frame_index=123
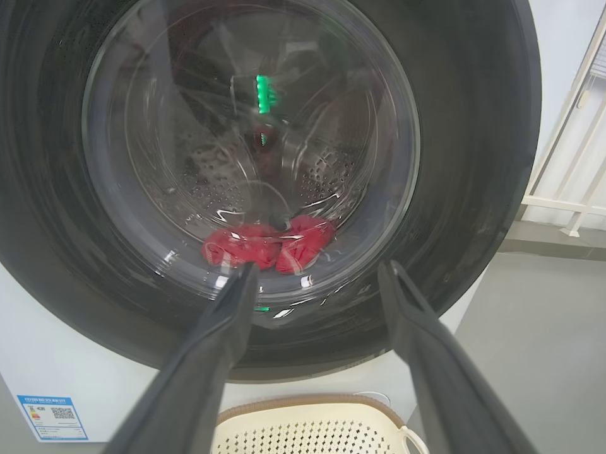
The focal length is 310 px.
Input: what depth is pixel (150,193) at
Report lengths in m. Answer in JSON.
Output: {"answer_m": 0.36}
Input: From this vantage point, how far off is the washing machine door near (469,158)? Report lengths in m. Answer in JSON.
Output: {"answer_m": 0.28}
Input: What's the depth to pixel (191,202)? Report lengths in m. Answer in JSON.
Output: {"answer_m": 0.38}
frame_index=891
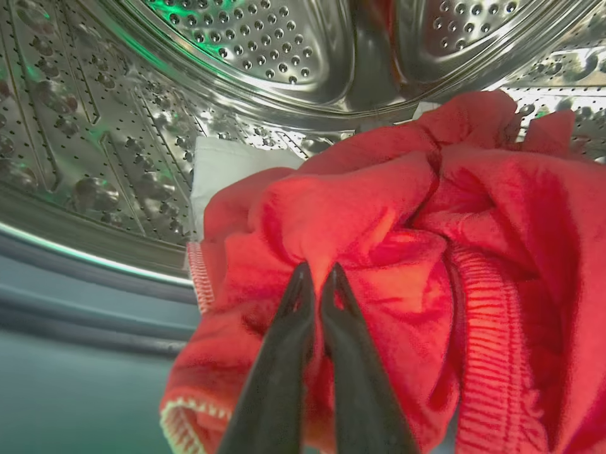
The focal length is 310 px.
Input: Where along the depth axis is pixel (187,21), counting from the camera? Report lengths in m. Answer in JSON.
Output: {"answer_m": 0.34}
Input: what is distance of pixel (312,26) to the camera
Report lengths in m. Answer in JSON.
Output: {"answer_m": 0.33}
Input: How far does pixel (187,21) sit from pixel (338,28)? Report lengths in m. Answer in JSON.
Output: {"answer_m": 0.16}
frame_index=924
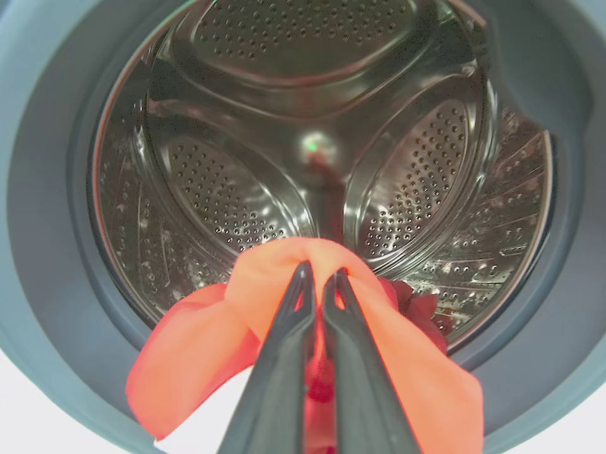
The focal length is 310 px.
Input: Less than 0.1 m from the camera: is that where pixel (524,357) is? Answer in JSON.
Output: {"answer": false}
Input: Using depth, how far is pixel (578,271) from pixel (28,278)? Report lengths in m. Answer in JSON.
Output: {"answer_m": 0.28}
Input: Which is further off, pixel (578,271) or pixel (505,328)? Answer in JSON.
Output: {"answer": "pixel (505,328)"}
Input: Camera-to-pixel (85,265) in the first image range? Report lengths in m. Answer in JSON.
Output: {"answer_m": 0.30}
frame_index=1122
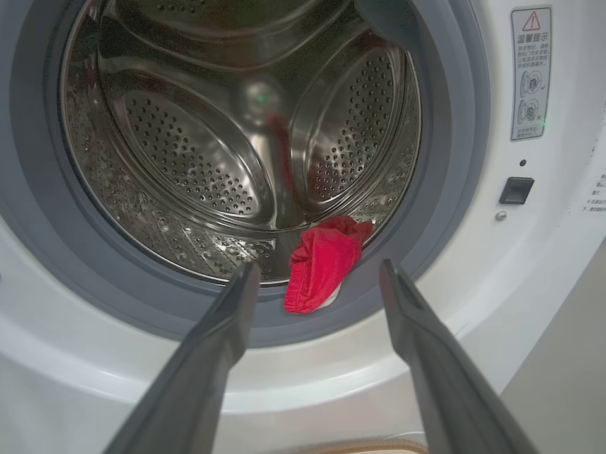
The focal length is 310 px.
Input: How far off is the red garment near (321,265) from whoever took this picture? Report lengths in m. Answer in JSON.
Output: {"answer_m": 0.31}
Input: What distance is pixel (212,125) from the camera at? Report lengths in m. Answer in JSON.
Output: {"answer_m": 0.56}
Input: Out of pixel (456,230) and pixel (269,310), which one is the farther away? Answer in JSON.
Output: {"answer": "pixel (269,310)"}
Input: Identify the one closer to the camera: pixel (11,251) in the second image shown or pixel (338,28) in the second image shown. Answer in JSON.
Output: {"answer": "pixel (11,251) in the second image shown"}
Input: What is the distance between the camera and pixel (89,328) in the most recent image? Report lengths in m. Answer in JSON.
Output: {"answer_m": 0.27}
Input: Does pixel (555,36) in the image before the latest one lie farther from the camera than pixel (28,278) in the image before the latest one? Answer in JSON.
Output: {"answer": false}
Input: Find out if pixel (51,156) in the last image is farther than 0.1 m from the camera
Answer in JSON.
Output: {"answer": true}
